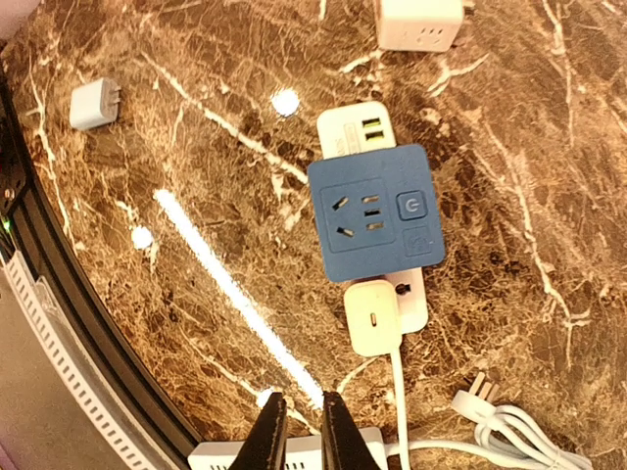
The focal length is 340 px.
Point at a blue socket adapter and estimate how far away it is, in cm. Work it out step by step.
Position in the image: (375, 205)
Edge pixels: (365, 153), (387, 273)
Apparent span = √((387 - 365)² + (273 - 153)²) = 122 px
True span ≈ 5.8 cm
Distance = focal length · true span / apparent span = 340 · 5.8 / 122 = 16.2 cm
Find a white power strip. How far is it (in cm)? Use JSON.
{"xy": [304, 450], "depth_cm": 6.3}
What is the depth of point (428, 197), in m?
0.150
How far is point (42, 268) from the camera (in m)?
0.292
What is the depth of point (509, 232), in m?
0.229
